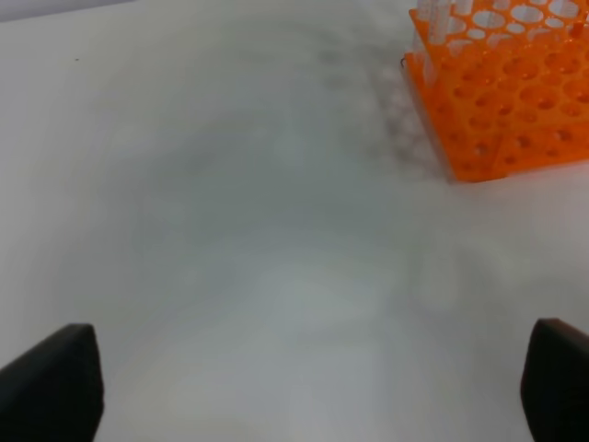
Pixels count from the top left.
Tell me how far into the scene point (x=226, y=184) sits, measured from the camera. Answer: Its depth is about 443 mm.
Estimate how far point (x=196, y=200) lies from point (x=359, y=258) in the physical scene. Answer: Estimated: 135 mm.
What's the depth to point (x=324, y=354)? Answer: Looks like 352 mm.
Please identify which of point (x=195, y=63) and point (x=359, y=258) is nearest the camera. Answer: Point (x=359, y=258) is in front.
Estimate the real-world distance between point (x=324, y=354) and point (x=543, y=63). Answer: My estimate is 259 mm.
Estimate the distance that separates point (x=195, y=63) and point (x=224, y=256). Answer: Best guess: 221 mm.
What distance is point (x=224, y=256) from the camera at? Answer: Depth: 402 mm.
